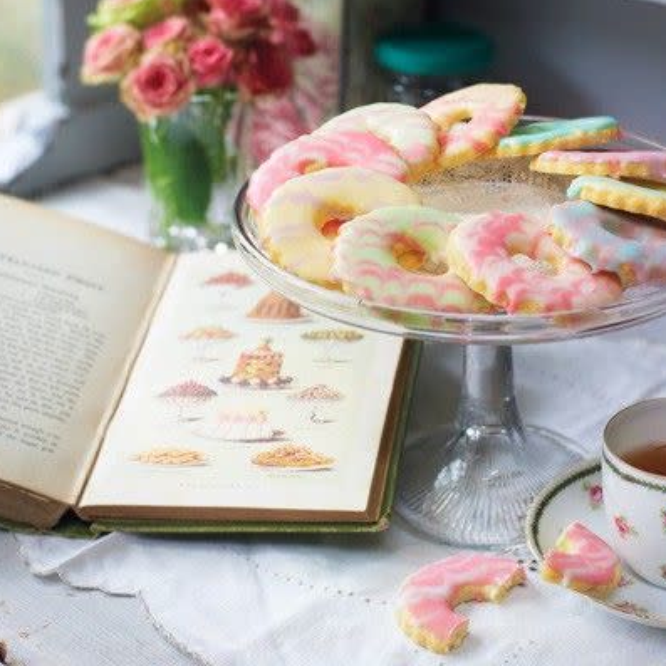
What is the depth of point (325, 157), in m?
1.205
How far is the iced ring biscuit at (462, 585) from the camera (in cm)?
114.5
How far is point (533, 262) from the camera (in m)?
1.107
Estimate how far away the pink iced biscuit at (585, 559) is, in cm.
113.0
